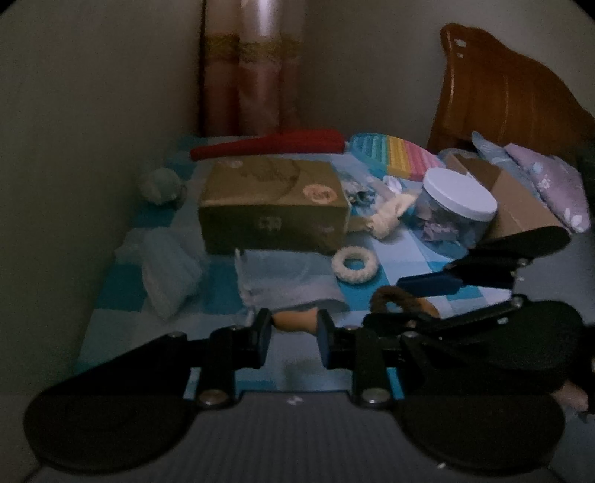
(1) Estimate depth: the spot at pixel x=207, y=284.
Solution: The camera is 233 millimeters from the spot at pixel x=207, y=284.
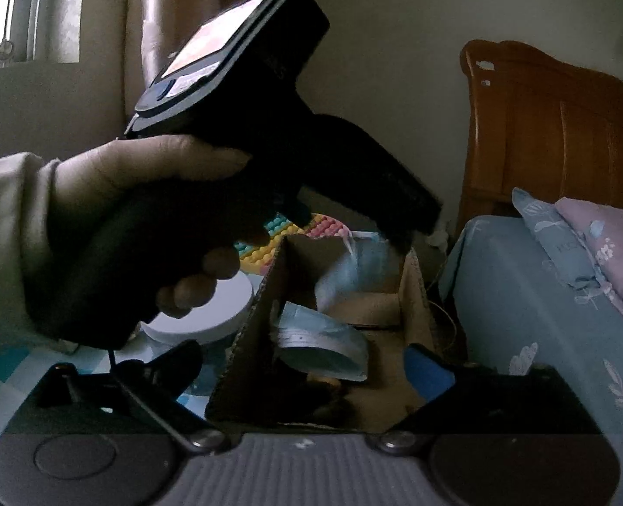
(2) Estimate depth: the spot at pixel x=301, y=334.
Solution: The camera is 247 millimeters from the spot at pixel x=301, y=334.
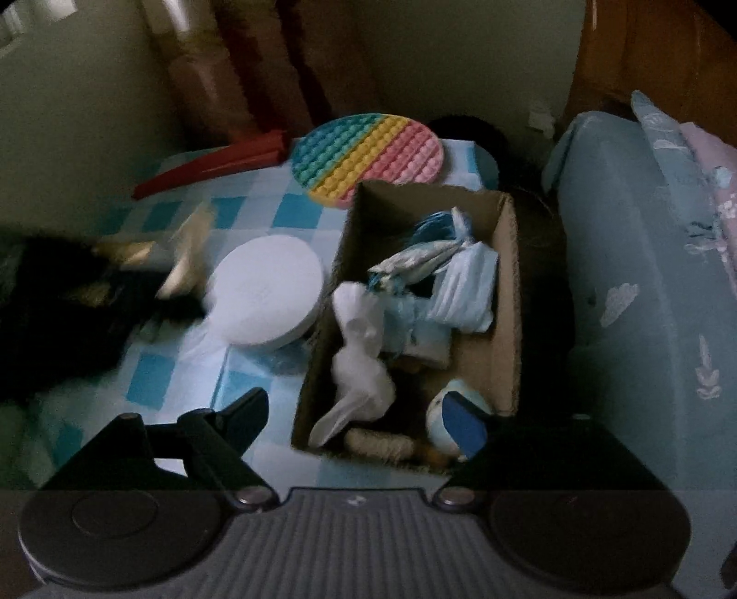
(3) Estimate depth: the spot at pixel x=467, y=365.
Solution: The camera is 269 millimeters from the spot at pixel x=467, y=365.
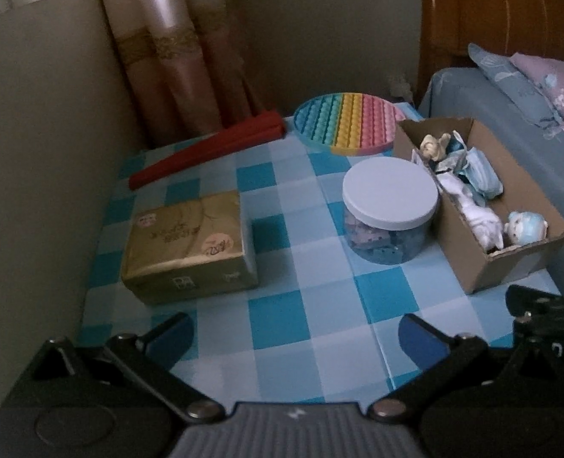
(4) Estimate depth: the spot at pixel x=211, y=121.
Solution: The camera is 617 millimeters from the spot at pixel x=211, y=121.
